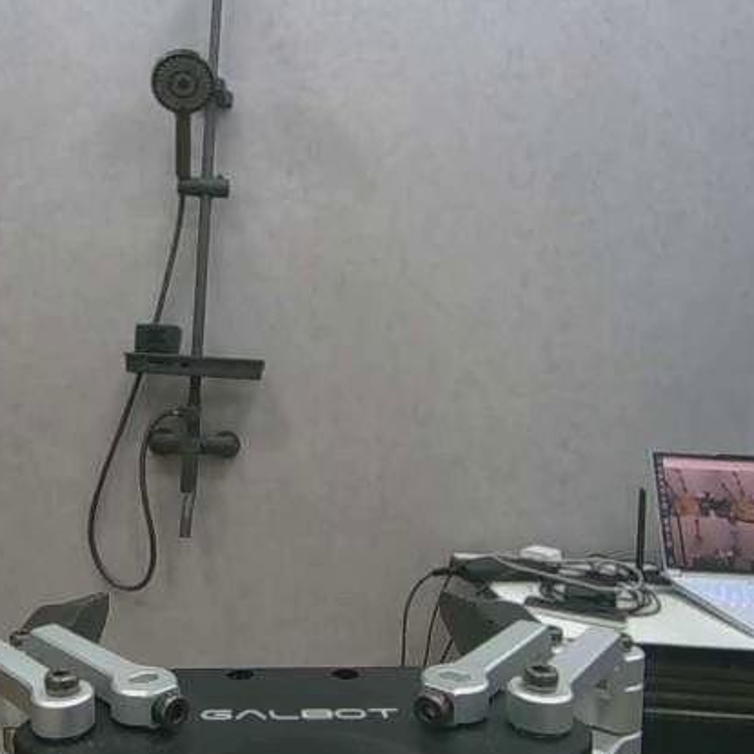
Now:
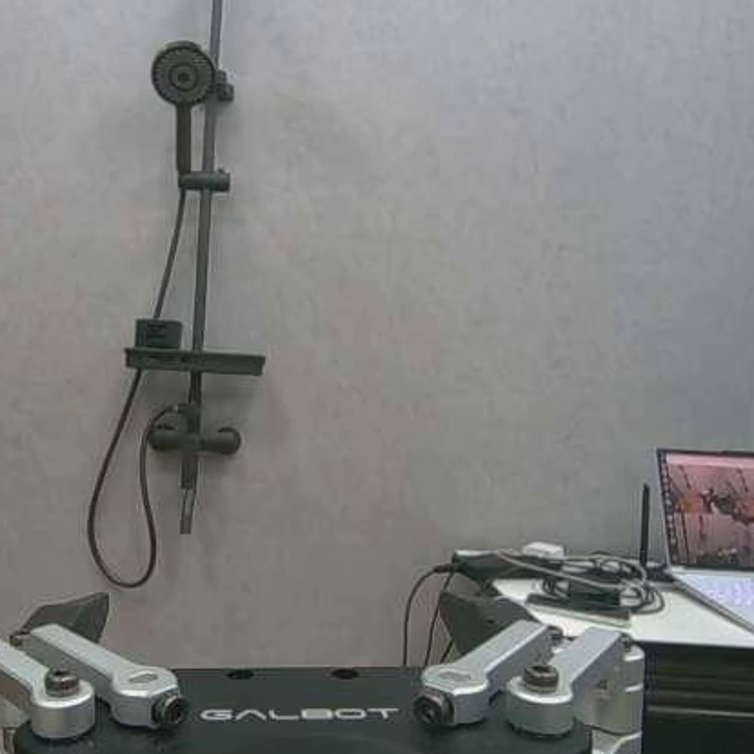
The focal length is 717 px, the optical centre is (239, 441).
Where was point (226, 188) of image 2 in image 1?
[225, 193]
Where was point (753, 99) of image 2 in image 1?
[748, 105]
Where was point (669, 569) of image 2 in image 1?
[666, 572]
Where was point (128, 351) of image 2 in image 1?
[128, 355]
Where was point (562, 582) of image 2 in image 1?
[559, 584]
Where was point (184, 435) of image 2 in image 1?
[183, 438]
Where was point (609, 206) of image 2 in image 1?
[606, 211]
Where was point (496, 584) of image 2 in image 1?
[494, 586]
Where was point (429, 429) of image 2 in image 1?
[428, 433]
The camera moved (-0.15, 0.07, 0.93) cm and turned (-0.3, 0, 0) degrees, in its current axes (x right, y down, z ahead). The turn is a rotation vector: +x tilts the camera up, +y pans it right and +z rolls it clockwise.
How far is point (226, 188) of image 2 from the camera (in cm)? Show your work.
Same point in image 1: (225, 193)
Lens distortion: small
Corrected for the turn = (225, 193) rotated by (0.3, 0, 0) degrees = (225, 189)
Disparity in x = 225 − 226 = -1 px, too small to triangulate
Depth by eye ≈ 144.1 cm
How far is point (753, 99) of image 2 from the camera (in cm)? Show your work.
Same point in image 1: (748, 105)
Lens distortion: small
Corrected for the turn = (748, 105) rotated by (0.3, 0, 0) degrees = (749, 100)
Disparity in x = 749 − 753 = -4 px, too small to triangulate
Depth by eye ≈ 145.8 cm
